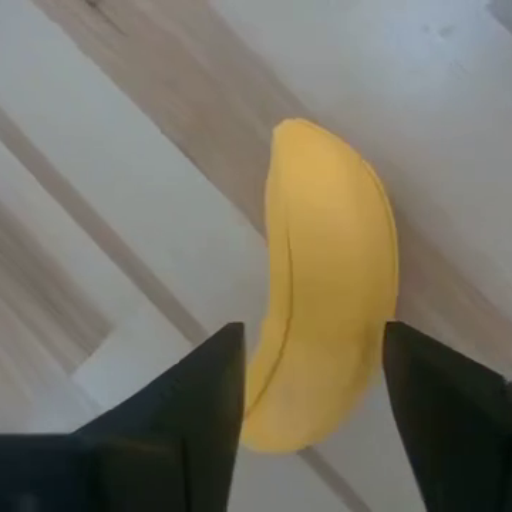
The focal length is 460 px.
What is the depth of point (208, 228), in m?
0.15
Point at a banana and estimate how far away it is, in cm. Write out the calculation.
Position in the image: (332, 232)
Opposite edges: (310, 443), (341, 140)
Span in pixels = √((341 - 310)² + (443 - 140)²) = 305 px
Real span ≈ 7.8 cm
Distance from the camera = focal length · real span / span in pixels = 460 · 7.8 / 305 = 11.8 cm
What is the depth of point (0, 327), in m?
0.17
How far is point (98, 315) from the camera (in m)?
0.16
